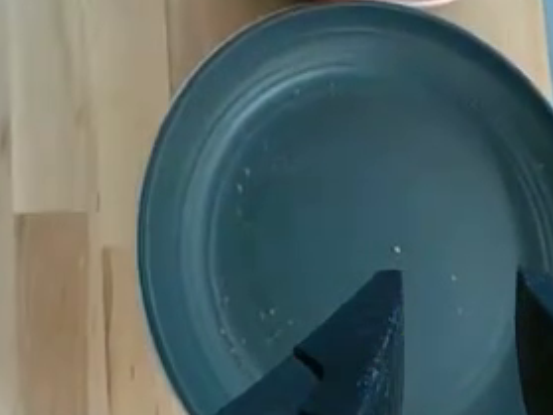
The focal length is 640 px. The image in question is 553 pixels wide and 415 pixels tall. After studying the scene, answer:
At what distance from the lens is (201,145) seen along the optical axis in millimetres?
229

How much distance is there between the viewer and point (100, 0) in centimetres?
41.7

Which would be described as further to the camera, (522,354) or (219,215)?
(219,215)

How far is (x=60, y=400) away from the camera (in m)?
0.386

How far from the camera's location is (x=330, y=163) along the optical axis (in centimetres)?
25.0

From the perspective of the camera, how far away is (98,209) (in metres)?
0.403

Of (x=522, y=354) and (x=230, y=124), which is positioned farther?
(x=230, y=124)

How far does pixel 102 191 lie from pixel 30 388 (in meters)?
0.114

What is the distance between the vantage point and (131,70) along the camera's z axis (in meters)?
0.418

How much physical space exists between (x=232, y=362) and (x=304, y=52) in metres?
0.118

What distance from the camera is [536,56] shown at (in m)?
0.323

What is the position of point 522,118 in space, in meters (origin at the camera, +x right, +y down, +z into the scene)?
(0.110, -0.040, 0.273)

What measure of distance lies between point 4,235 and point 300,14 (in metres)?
0.228

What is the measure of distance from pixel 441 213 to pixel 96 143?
0.230 m

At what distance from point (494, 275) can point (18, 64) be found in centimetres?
29.6

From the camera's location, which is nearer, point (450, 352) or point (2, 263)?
point (450, 352)

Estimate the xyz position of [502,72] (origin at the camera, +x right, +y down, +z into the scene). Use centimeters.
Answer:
(10.0, -6.0, 27.1)

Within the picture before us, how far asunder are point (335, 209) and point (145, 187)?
0.234ft

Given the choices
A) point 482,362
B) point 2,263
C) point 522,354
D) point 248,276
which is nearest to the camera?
point 522,354

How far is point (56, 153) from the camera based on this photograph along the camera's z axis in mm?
401

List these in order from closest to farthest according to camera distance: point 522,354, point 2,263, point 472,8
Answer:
point 522,354 < point 472,8 < point 2,263

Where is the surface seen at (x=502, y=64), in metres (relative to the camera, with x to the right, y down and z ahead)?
(0.100, -0.063, 0.271)

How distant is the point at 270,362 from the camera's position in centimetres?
22.2
